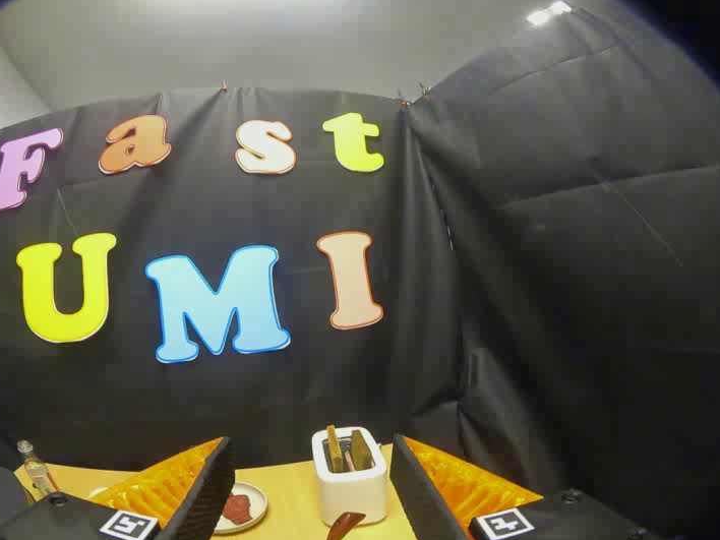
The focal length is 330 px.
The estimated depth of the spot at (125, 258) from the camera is 73.6 centimetres.
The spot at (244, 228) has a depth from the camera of 90.2 centimetres.
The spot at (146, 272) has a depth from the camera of 75.9 centimetres.
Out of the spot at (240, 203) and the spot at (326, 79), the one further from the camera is the spot at (326, 79).
